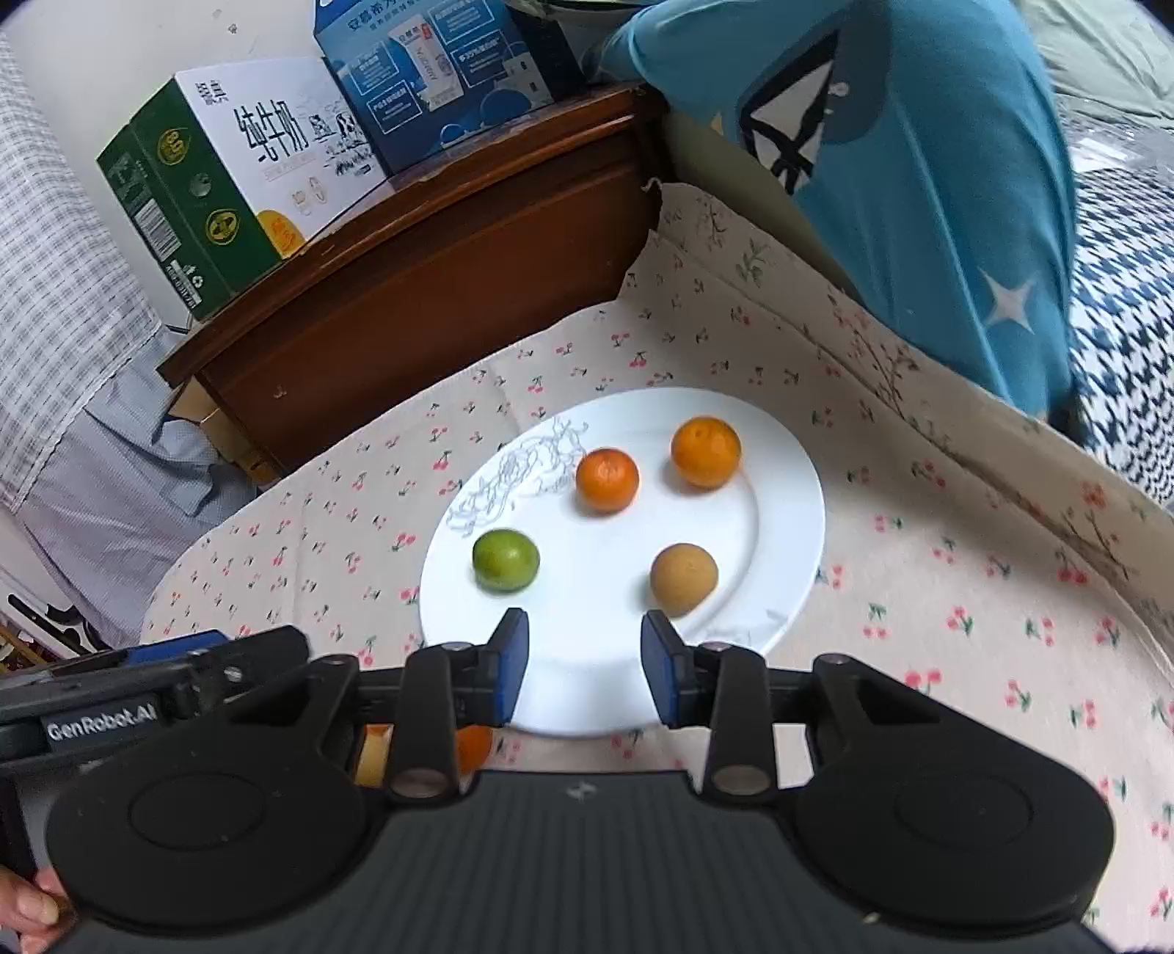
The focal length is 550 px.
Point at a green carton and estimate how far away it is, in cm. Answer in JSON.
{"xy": [219, 197], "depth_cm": 30.6}
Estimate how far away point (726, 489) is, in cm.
25.6
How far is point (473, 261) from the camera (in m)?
0.397
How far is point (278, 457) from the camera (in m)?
0.490
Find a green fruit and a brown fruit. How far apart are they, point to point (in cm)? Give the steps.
Green fruit: pixel (505, 561), depth ≈ 25.1 cm
Brown fruit: pixel (684, 579), depth ≈ 20.7 cm
Difference in the image plane ≈ 7.5 cm
Depth difference = 25.1 − 20.7 = 4.4 cm
Distance = √(difference in the image plane² + depth difference²) = √(7.5² + 4.4²) = 8.7 cm
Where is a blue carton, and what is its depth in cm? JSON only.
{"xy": [434, 80], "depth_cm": 45.7}
